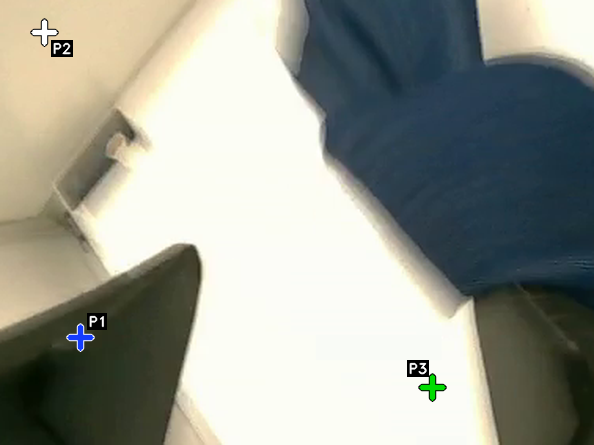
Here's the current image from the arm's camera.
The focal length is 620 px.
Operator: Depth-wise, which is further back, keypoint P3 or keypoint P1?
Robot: Keypoint P3.
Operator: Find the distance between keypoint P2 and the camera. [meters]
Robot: 0.448m.
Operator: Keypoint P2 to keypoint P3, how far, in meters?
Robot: 0.382m.
